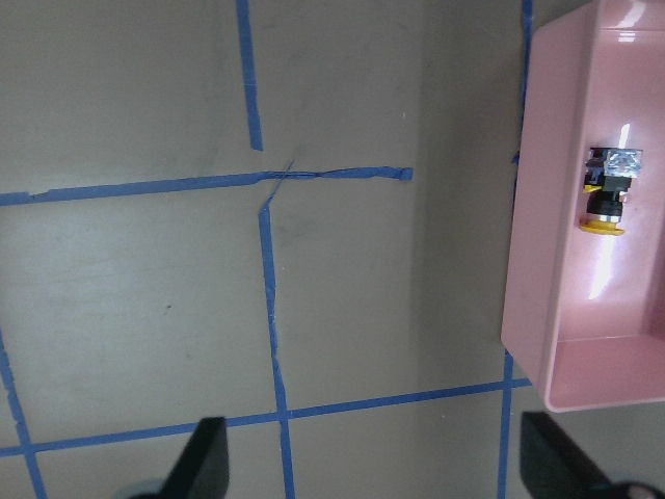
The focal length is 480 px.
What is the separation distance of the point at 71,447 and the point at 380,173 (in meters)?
0.389

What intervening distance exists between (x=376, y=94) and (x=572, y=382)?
30.4 centimetres

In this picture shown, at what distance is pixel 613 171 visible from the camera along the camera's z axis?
1.372 feet

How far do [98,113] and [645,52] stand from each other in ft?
1.534

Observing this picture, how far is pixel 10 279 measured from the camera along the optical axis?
408 mm

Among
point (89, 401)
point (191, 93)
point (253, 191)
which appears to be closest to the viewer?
point (191, 93)

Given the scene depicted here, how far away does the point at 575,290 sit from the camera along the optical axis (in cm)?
47.8

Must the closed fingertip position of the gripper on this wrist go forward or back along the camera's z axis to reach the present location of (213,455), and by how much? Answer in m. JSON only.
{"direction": "back", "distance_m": 0.030}

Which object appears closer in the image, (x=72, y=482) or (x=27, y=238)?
(x=27, y=238)

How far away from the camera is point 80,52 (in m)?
0.368

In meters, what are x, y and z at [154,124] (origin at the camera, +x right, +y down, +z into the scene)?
(-0.145, -0.102, 0.389)

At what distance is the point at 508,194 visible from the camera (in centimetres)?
44.4

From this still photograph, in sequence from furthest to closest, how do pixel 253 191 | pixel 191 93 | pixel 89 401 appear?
pixel 89 401 > pixel 253 191 > pixel 191 93

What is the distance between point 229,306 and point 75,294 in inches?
5.18

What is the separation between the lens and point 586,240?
46.5 centimetres

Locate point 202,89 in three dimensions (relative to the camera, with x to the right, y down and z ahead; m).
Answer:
(-0.106, -0.129, 0.386)

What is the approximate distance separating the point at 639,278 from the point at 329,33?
1.255 feet

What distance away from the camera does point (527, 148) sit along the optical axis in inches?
16.56

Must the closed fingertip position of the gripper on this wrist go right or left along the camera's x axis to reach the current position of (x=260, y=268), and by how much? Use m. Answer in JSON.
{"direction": "left", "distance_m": 0.078}

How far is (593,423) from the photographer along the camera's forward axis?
0.531 meters

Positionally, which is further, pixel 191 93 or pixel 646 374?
pixel 646 374

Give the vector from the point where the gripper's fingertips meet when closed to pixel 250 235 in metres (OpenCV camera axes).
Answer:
(-0.085, -0.072, 0.263)

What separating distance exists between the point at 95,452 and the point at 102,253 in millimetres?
201

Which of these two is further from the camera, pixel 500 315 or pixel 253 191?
pixel 500 315

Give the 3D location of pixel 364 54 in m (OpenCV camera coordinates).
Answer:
(0.025, -0.161, 0.395)

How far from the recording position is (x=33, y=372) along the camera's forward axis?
433 millimetres

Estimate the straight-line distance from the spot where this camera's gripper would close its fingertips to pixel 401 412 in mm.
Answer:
354
